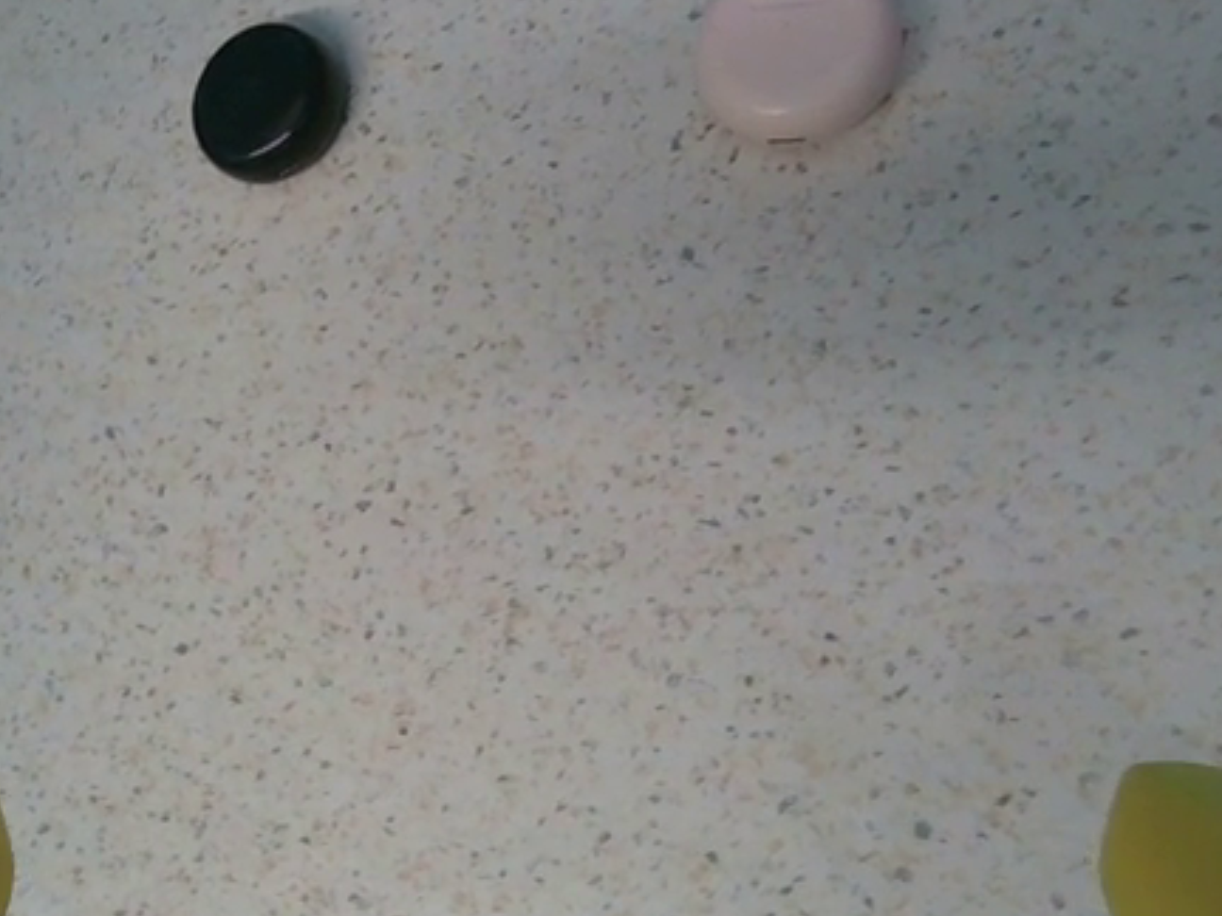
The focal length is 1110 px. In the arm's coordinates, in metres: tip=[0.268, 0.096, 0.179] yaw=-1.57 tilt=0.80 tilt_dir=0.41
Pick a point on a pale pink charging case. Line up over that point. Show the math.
Pale pink charging case: pixel (799, 52)
Where the gripper would land: (844, 746)
Error right in the image ≈ 0.006 m (as if seen from straight overhead; perspective puts the point's pixel left of the landing spot)
Error up in the image ≈ 0.157 m
Image right, in the arm's axes = (cos(yaw), sin(yaw)) = (cos(-1.57), sin(-1.57)) = (0.001, -1.000)
Image up, in the arm's axes = (-sin(yaw), cos(yaw)) = (1.000, 0.001)
Move = error right × image right + error up × image up = 0.006 × (0.001, -1.000) + 0.157 × (1.000, 0.001) = (0.157, -0.006) m
New position = tip + move = (0.268, 0.096) + (0.157, -0.006) = (0.425, 0.090) m
Distance to move = √(0.157² + (-0.006)²) = 0.157 m
Lined up before the move (within 0.02 m)? 0.157 ≥ 0.02, so no
